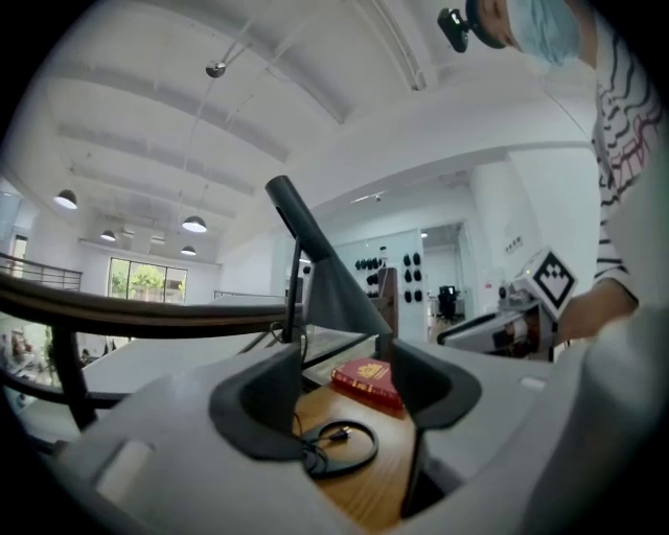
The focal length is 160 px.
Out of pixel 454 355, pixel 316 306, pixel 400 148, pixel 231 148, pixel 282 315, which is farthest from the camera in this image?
pixel 231 148

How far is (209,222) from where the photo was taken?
15.362 feet

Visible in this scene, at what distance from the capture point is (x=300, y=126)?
2328 mm

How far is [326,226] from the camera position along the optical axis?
4.78 metres

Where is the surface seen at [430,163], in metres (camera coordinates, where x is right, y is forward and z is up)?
(0.912, 1.350, 1.051)

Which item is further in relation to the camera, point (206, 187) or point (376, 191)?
point (206, 187)

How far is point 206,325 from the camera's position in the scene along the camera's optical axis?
313 mm

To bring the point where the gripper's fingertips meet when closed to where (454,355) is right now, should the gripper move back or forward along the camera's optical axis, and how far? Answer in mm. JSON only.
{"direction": "back", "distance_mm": 57}

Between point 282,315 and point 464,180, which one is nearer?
point 282,315

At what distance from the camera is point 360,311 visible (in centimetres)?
22.2

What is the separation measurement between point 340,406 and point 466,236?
366.7cm

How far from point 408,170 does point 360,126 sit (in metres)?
1.29

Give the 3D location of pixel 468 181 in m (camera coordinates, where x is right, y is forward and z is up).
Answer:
(2.827, 2.718, 1.862)

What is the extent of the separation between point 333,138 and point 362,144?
75.8 cm

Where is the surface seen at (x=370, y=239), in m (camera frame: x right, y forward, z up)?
(0.733, 4.009, 0.638)

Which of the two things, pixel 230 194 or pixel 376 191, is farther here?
pixel 230 194

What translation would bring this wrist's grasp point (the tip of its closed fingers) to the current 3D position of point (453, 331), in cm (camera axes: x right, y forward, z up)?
(15.7, 8.6, -4.7)

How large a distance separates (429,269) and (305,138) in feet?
15.29

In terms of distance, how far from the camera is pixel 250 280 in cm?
375.7

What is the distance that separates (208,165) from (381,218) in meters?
4.55

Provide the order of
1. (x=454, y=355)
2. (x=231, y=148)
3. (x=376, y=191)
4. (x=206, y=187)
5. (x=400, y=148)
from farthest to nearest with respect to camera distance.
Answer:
(x=206, y=187) → (x=231, y=148) → (x=376, y=191) → (x=400, y=148) → (x=454, y=355)

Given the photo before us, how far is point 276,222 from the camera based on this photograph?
2998 mm

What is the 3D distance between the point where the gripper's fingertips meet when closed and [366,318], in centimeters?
11.6

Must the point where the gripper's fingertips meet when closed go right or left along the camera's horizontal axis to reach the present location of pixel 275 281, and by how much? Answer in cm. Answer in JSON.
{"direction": "left", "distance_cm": 146.8}

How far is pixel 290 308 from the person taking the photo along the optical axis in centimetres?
25.3

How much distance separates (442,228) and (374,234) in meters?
1.69

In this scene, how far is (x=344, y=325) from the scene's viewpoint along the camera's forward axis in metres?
0.21
